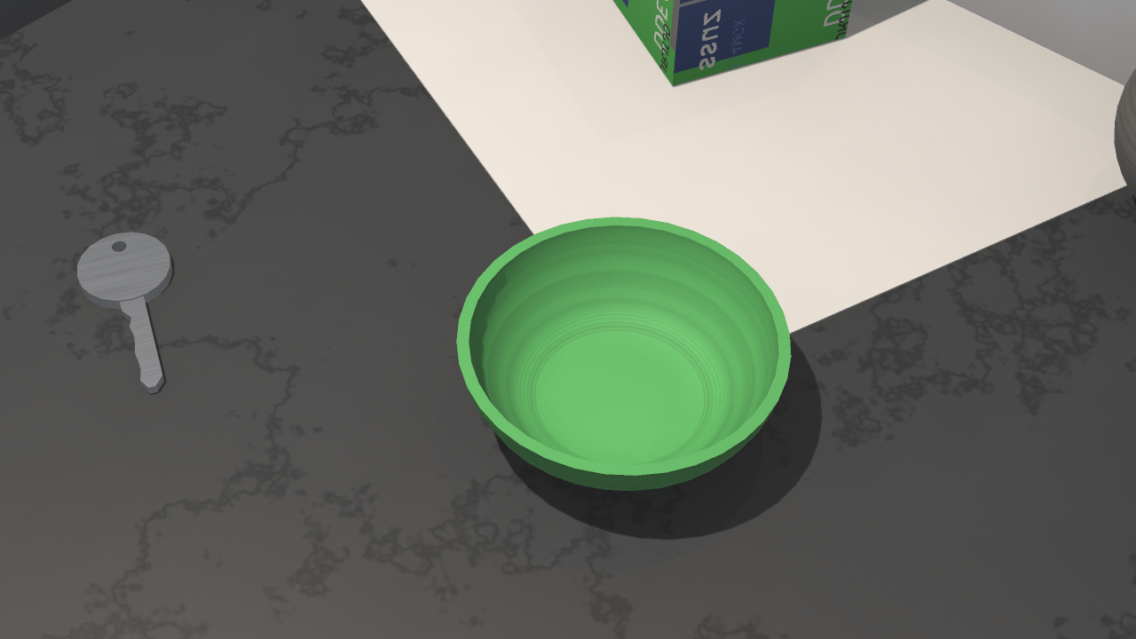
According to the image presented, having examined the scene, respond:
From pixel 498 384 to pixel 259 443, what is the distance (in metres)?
0.062

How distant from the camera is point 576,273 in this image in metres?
0.438

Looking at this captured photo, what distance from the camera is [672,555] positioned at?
0.401 metres

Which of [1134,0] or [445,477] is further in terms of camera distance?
[1134,0]

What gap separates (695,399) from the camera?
42.6cm

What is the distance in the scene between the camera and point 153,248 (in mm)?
458

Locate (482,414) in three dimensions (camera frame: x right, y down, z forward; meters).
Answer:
(-0.020, 0.023, 0.396)

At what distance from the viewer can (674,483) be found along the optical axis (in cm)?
39.2

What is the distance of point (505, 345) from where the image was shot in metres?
0.427

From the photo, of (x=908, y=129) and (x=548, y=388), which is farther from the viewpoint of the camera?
(x=908, y=129)

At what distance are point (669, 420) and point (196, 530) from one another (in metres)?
0.120

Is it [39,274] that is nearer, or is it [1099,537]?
[1099,537]

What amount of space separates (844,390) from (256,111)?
0.642 feet

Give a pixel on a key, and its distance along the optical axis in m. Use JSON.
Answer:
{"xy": [130, 289], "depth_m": 0.448}

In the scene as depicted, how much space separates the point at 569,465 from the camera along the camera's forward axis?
0.383 m

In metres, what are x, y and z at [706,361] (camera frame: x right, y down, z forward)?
(0.036, 0.011, 0.432)

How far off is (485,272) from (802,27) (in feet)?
0.500

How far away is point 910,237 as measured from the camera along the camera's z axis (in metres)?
0.470
